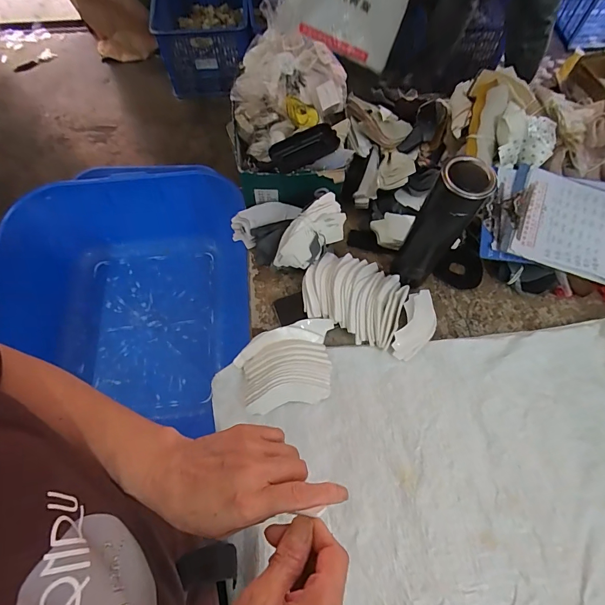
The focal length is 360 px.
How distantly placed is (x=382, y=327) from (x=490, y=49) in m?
2.005

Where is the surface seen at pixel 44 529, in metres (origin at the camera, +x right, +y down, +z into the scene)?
(-0.131, 0.115, 0.181)

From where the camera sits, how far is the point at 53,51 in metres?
1.842

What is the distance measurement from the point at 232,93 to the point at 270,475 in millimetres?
616

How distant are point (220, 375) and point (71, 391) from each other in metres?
0.262

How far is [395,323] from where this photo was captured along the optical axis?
1.775ft

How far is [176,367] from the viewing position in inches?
31.59

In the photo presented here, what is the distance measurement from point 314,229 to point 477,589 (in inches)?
20.11

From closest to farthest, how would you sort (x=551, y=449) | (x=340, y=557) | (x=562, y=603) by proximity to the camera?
(x=340, y=557) → (x=562, y=603) → (x=551, y=449)

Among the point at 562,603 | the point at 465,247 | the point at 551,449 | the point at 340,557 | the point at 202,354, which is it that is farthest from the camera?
the point at 202,354

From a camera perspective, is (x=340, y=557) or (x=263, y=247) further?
(x=263, y=247)

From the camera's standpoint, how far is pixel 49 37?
1858 mm

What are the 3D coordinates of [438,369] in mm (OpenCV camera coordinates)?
(202, 100, 531)

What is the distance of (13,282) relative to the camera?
2.642 ft

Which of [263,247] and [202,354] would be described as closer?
[263,247]

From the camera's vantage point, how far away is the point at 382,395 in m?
0.524

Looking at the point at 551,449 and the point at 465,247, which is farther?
the point at 465,247

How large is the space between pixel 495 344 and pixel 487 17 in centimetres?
196.7

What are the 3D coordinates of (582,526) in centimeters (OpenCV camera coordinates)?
(36.1, 28.9, 46.2)

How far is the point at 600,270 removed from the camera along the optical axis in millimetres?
582

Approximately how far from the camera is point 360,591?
42.8 centimetres

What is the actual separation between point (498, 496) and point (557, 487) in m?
0.084

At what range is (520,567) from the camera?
441mm
